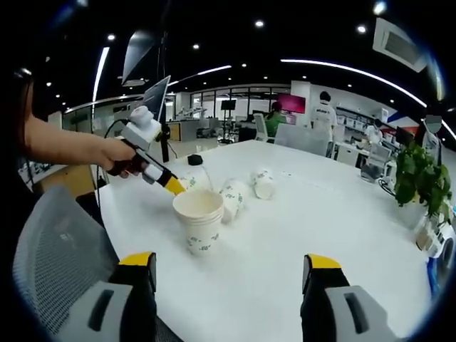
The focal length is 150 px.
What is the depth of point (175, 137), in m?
4.764
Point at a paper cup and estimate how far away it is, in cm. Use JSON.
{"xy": [261, 177], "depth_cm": 40.2}
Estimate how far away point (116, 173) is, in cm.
24.8
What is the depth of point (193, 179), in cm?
32.3
